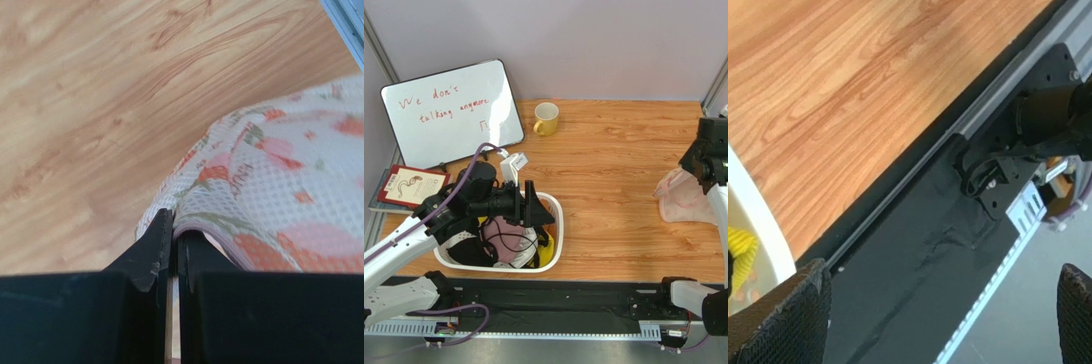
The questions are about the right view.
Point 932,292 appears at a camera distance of 0.47 m.
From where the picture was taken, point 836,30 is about 0.42 m away.
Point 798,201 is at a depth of 0.40 m.
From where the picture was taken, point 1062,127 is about 0.49 m away.
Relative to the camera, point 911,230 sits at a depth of 0.46 m.
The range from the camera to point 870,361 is 0.43 m.
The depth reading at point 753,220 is 0.28 m.
